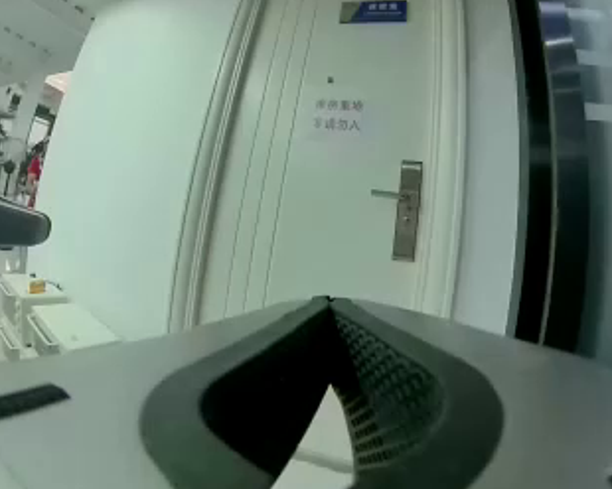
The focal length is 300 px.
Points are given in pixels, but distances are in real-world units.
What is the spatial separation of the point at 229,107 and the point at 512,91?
3.740ft

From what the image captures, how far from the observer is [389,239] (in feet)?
3.313

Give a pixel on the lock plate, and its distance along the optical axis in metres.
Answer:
(405, 211), 0.986 metres

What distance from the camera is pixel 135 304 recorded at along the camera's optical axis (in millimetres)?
1289

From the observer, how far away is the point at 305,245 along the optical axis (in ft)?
3.603

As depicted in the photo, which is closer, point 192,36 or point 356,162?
point 356,162

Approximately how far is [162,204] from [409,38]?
126.3 centimetres

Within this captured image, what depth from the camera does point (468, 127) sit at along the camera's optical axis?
0.885 meters

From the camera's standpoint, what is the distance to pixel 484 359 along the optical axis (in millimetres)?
71

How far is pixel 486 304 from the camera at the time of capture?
2.925 feet

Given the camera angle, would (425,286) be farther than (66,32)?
No

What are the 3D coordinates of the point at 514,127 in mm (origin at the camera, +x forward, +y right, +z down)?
(839, 727, -373)

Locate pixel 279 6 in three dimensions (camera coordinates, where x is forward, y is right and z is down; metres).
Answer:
(1.137, -0.153, -1.124)

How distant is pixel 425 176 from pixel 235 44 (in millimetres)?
1034

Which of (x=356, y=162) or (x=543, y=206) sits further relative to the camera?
(x=356, y=162)

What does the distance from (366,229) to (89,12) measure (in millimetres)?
3470

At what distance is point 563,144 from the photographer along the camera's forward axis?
2.107ft

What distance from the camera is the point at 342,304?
4.28 inches
